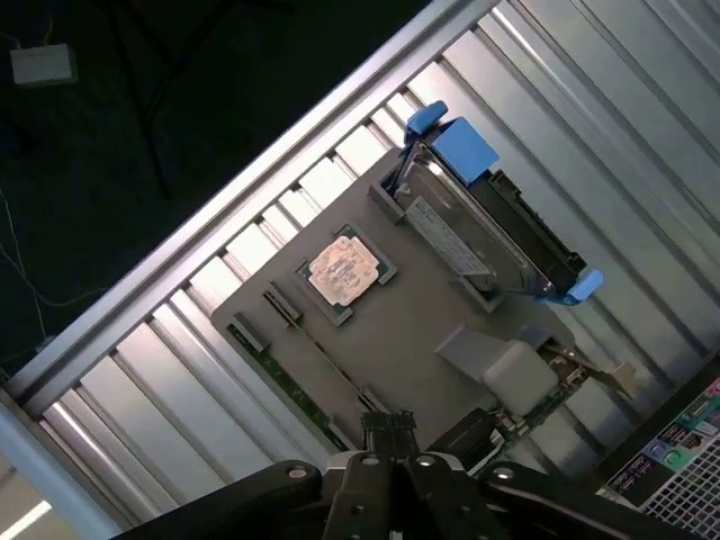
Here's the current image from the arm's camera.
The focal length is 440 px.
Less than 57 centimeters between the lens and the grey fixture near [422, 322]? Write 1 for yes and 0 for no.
1
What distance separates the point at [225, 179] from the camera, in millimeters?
1189
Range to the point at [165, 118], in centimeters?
120.0
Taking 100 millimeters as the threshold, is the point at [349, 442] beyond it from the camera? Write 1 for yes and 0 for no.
1
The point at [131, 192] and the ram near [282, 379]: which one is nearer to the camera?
ram near [282, 379]
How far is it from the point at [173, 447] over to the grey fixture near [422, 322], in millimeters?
223
